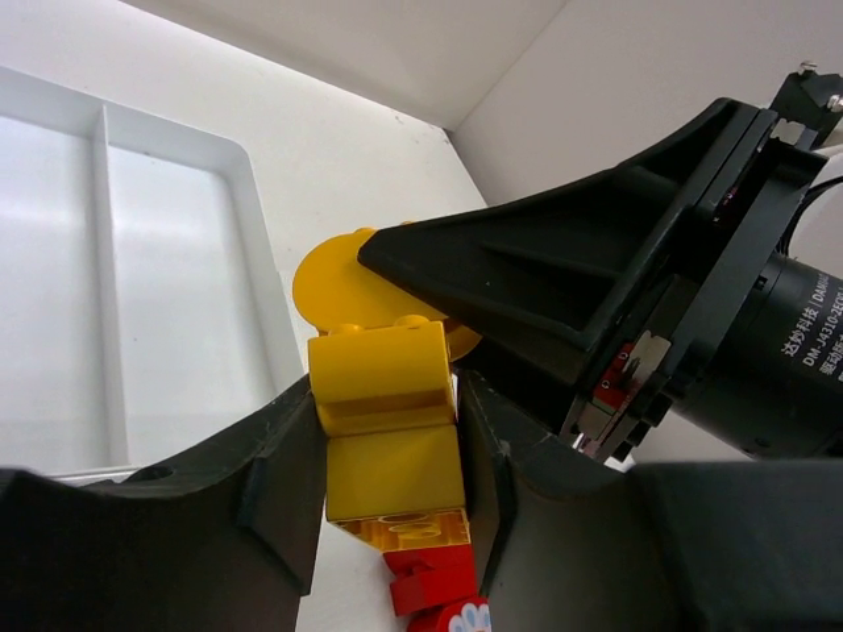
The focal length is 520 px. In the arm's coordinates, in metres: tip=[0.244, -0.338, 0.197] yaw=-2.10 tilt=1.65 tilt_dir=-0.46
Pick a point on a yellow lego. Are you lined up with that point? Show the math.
Yellow lego: at (382, 382)
Spot straight below the gripper: (186, 567)
Gap right in the image ≈ -0.019 m, after correcting for the viewing angle (in raw pixels, the point is right of the landing spot)
Gap up in the image ≈ -0.021 m, after correcting for the viewing angle (in raw pixels, the point is above the landing spot)
Image right, in the arm's axes = (cos(yaw), sin(yaw)) = (cos(-2.10), sin(-2.10)) = (-0.505, -0.863)
Image up, in the arm's axes = (-sin(yaw), cos(yaw)) = (0.863, -0.505)
Move = gap right * image right + gap up * image up = -0.019 * (-0.505, -0.863) + (-0.021) * (0.863, -0.505) = (-0.009, 0.027) m
New position = tip + move = (0.244, -0.338) + (-0.009, 0.027) = (0.235, -0.311) m
Length of the move = sqrt((-0.009)^2 + 0.027^2) = 0.028 m
Lined up (within 0.02 m)? 0.028 >= 0.02, so no
